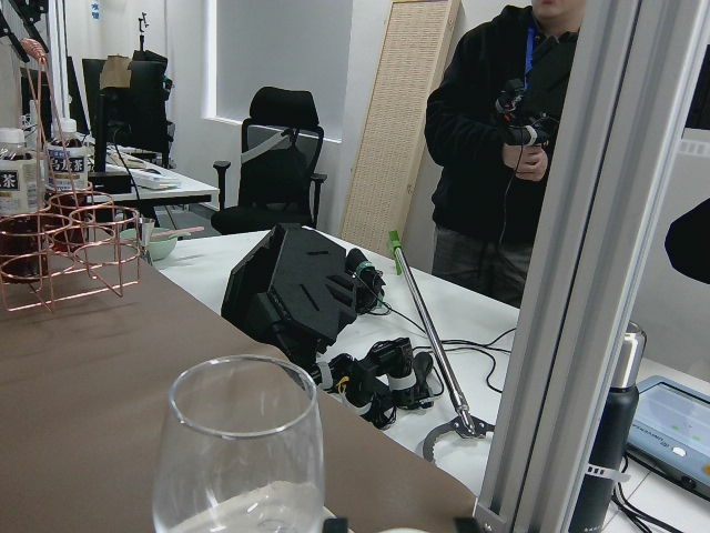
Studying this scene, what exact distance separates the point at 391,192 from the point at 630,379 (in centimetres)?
226.3

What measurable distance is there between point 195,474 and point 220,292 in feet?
3.034

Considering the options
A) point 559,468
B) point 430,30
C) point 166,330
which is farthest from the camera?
point 430,30

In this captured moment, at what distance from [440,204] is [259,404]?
1259 mm

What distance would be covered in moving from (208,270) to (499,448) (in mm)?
952

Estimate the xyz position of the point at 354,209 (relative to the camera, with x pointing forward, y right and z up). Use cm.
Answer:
(283.0, -1.1, 30.7)

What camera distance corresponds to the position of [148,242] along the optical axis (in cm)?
115.9

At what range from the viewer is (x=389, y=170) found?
2.691 meters

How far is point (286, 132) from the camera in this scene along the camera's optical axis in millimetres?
3133

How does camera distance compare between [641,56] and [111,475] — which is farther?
[111,475]

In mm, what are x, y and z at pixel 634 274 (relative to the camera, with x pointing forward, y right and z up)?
(312, 169, -6)

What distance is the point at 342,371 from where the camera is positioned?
2.519 feet

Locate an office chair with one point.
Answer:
(272, 156)

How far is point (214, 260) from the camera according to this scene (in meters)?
1.283

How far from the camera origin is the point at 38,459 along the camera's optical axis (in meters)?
0.443

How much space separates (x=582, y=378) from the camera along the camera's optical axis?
0.332 meters

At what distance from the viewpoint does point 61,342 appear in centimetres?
63.5

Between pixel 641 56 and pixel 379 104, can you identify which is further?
pixel 379 104
